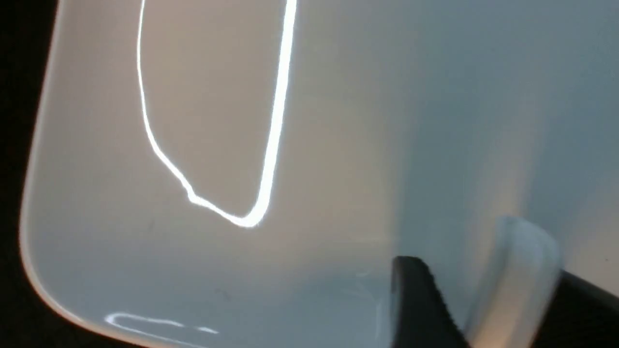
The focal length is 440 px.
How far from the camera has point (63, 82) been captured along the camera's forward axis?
0.16 m

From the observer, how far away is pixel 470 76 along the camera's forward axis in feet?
0.48

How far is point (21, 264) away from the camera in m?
0.16

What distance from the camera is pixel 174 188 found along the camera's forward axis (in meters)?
0.15

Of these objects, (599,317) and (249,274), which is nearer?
(599,317)

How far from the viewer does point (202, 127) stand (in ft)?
0.50

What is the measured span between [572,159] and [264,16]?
113 mm

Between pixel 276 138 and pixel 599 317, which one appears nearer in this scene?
pixel 599 317

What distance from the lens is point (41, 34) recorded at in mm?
167

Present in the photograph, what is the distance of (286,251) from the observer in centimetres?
14.7

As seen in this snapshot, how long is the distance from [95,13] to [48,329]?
0.12 metres

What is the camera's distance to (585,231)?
0.451ft

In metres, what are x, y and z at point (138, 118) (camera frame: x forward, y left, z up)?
(0.155, 0.061, 0.022)

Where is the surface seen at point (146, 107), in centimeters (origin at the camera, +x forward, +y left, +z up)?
(15.5, 5.8, 2.5)

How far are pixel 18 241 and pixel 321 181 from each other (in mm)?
115

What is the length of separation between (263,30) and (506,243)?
10.8cm

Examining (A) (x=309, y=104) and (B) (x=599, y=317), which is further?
(A) (x=309, y=104)

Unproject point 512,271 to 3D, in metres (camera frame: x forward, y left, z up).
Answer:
(0.136, -0.063, -0.029)

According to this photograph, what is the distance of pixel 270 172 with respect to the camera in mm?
149

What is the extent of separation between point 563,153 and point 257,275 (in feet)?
0.35

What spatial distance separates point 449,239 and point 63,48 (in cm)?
15.3
